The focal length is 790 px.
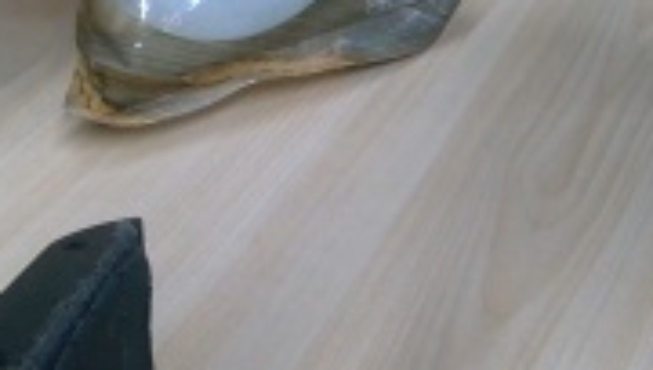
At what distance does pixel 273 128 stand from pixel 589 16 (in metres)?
0.138

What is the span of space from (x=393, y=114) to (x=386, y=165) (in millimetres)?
22

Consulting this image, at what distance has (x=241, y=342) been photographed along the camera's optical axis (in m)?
0.193

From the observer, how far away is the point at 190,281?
0.203 metres

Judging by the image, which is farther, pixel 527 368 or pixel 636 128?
pixel 636 128

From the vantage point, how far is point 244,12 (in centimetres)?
23.8

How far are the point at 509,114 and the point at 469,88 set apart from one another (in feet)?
0.053

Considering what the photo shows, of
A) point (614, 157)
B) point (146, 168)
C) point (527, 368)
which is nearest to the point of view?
point (527, 368)

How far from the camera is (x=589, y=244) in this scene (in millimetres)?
225

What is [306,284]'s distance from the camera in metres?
0.206

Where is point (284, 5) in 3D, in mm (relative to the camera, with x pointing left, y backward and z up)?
(13, -242, 54)

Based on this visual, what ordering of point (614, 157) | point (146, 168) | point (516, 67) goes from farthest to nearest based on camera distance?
point (516, 67)
point (614, 157)
point (146, 168)

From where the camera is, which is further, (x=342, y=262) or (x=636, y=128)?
(x=636, y=128)

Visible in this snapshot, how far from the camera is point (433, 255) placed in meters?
0.216

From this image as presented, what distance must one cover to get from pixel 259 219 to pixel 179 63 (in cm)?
5.3

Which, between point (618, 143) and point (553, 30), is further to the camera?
point (553, 30)

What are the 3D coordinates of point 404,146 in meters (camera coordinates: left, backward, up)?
(-0.024, -0.244, 0.012)

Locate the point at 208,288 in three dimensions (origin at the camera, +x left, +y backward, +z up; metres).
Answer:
(0.030, -0.202, -0.027)

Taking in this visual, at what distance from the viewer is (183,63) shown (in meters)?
0.233

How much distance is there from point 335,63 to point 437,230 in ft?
0.224

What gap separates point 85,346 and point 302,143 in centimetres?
16.5

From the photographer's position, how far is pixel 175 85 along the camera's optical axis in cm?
23.6

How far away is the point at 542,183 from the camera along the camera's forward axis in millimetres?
240
